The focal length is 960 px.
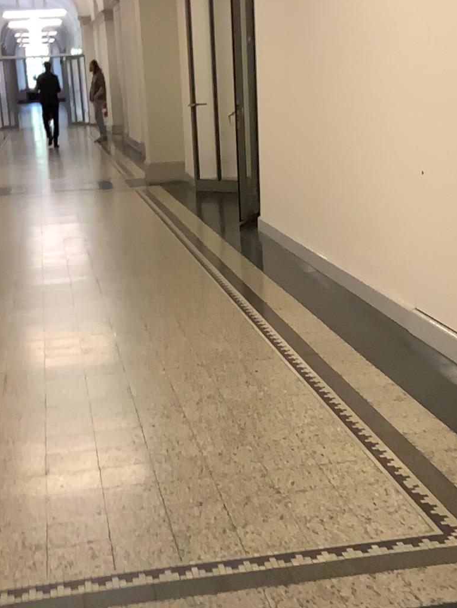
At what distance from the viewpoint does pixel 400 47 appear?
4.99 metres

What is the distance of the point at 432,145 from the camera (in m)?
4.75

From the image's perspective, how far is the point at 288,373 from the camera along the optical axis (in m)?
4.59

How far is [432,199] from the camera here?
15.8ft

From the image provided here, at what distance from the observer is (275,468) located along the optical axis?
11.6 feet

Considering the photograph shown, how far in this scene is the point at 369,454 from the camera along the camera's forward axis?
3.62 metres

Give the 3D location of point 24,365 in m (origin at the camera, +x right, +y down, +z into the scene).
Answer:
(-1.06, 0.32, 4.94)

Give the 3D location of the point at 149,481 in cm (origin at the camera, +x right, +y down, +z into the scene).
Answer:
(-29, 65, 347)

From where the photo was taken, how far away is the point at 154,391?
14.6 ft

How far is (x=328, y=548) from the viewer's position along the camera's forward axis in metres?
2.90

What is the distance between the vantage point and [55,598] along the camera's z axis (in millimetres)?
2680
